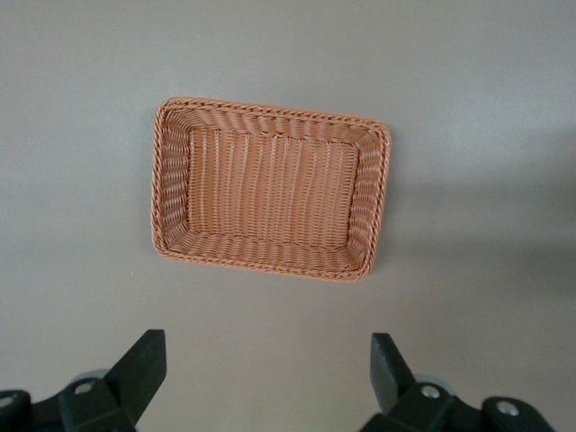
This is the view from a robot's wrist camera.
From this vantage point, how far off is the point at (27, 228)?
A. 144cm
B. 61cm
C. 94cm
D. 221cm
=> B. 61cm
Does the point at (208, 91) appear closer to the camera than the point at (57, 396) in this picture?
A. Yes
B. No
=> B. No
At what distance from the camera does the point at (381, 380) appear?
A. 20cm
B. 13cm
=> B. 13cm
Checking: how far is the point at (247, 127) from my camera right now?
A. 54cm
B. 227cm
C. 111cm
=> A. 54cm
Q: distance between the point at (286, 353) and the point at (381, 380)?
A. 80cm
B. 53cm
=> B. 53cm
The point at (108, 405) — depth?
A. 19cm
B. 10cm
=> B. 10cm
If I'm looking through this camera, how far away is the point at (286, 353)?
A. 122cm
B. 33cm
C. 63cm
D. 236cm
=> C. 63cm
